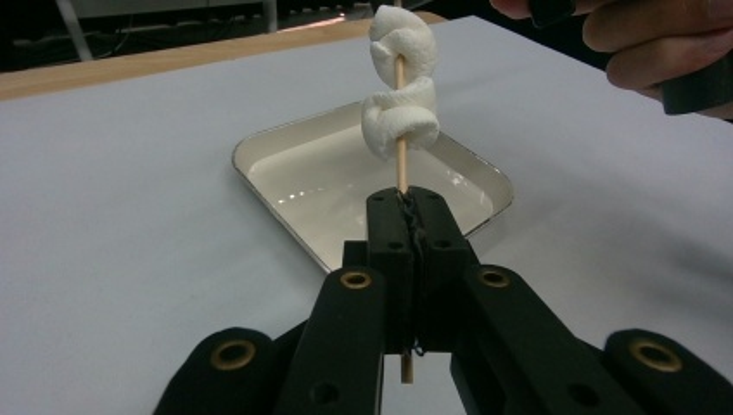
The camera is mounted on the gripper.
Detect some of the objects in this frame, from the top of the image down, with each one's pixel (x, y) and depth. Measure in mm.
white marshmallow: [395, 31], 164 mm
white metal tray: [317, 175], 267 mm

